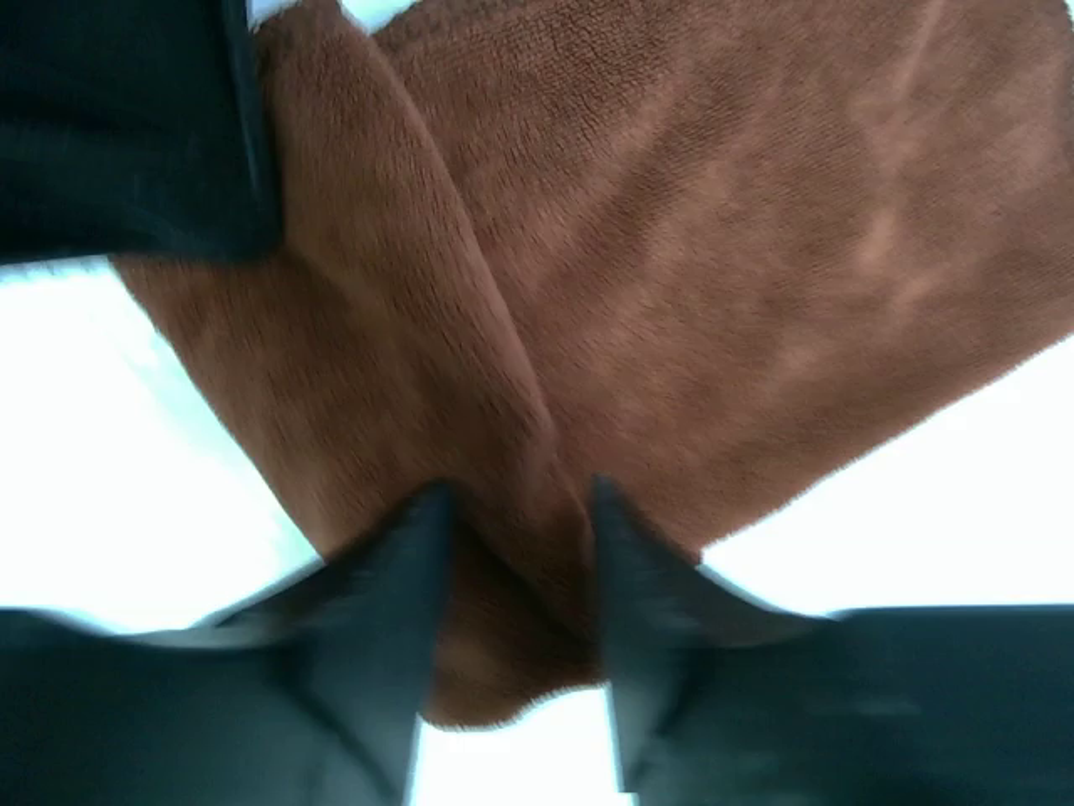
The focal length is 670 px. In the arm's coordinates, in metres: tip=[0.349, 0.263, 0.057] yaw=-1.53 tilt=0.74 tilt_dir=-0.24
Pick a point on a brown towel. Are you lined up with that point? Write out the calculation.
Brown towel: pixel (705, 269)
Spot straight below the gripper: (517, 493)
Gap right in the image ≈ 0.052 m
Gap up in the image ≈ 0.050 m
Image right, in the arm's axes = (cos(yaw), sin(yaw)) = (cos(-1.53), sin(-1.53)) = (0.041, -0.999)
Image up, in the arm's axes = (-sin(yaw), cos(yaw)) = (0.999, 0.041)
Move = gap right × image right + gap up × image up = 0.052 × (0.041, -0.999) + 0.050 × (0.999, 0.041) = (0.052, -0.050) m
Goal = tip + move = (0.349, 0.263) + (0.052, -0.050) = (0.401, 0.213) m
Distance to move = √(0.052² + (-0.050)²) = 0.072 m
Lined up (within 0.02 m)? 0.072 ≥ 0.02, so no
